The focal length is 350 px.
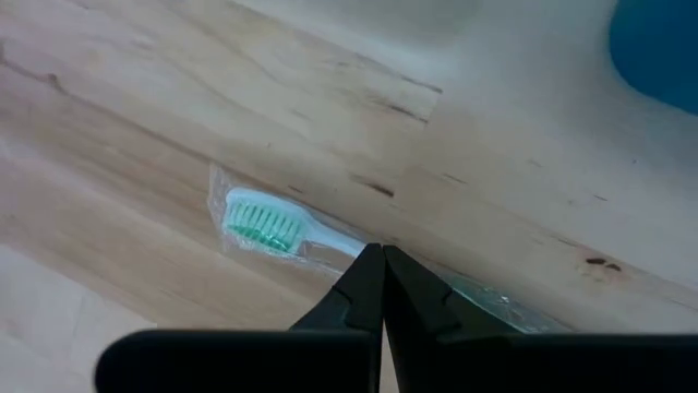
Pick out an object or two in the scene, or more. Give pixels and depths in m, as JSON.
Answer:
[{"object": "wrapped green-bristled toothbrush", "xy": [286, 228], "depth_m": 0.125}]

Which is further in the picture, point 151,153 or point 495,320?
point 151,153

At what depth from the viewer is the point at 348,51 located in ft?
0.38

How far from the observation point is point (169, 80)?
0.423 feet

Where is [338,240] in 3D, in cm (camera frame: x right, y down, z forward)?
(-0.4, 1.5, 12.5)

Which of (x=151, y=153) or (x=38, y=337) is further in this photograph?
(x=38, y=337)

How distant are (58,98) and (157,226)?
64 mm

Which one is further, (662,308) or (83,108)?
(83,108)

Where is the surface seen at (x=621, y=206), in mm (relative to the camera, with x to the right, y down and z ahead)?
(84, 3, 108)

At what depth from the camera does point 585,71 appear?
0.10m

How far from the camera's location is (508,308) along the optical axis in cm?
12.0

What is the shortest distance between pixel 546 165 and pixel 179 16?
0.13m

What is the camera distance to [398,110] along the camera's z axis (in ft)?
0.38

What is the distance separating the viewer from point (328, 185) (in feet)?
0.41

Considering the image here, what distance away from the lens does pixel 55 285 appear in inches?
6.12

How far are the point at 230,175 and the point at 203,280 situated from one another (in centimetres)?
4.5

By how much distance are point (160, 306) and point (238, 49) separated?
0.352 feet

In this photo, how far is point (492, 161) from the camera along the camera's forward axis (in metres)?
0.11
